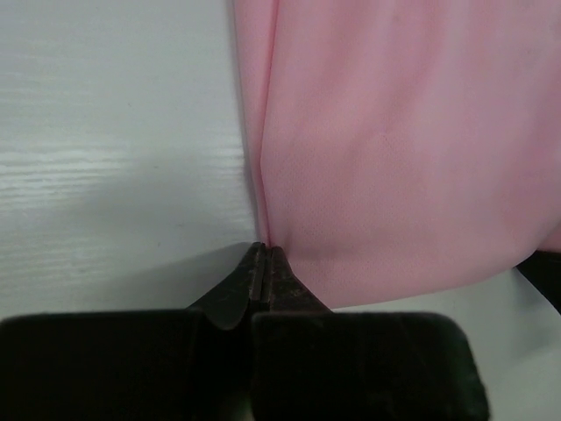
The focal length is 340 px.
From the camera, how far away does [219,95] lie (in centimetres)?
13.8

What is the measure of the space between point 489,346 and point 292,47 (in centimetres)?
20.5

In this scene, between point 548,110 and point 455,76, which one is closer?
point 455,76

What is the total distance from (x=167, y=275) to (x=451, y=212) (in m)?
0.134

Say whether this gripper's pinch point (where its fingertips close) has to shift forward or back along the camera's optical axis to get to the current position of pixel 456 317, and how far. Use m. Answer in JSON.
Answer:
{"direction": "forward", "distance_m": 0.047}

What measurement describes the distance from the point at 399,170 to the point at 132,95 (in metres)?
0.115

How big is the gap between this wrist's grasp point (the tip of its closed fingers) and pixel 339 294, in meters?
0.036

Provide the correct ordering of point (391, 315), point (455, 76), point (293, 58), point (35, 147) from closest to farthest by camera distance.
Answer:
point (391, 315)
point (35, 147)
point (293, 58)
point (455, 76)

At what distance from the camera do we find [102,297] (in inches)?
4.99

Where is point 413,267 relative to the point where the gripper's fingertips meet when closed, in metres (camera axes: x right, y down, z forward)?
(0.067, 0.008, 0.011)

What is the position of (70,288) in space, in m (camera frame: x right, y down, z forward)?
(-0.077, 0.027, 0.123)

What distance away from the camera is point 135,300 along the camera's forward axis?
13.1 cm

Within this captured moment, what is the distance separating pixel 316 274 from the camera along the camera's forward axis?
14.9 cm

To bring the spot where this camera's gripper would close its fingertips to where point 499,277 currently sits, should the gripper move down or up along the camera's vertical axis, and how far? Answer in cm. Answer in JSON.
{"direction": "down", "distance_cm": 2.2}

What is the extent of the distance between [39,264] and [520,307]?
0.260 metres

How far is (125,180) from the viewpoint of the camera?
127mm

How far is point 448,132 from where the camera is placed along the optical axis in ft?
0.542

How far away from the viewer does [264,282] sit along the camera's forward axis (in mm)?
102

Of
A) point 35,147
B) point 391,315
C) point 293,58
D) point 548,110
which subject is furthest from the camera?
point 548,110

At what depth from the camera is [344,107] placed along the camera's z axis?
0.146 metres

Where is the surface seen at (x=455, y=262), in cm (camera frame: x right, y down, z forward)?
(8.5, 2.3, 16.7)

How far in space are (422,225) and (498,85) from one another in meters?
0.088

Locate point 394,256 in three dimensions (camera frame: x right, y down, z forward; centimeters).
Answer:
(5.1, 1.9, 15.8)

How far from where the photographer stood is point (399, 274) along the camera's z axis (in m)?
0.159

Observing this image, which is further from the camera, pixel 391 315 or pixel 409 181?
pixel 409 181

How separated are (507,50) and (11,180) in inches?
9.07

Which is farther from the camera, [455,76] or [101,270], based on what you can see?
[455,76]
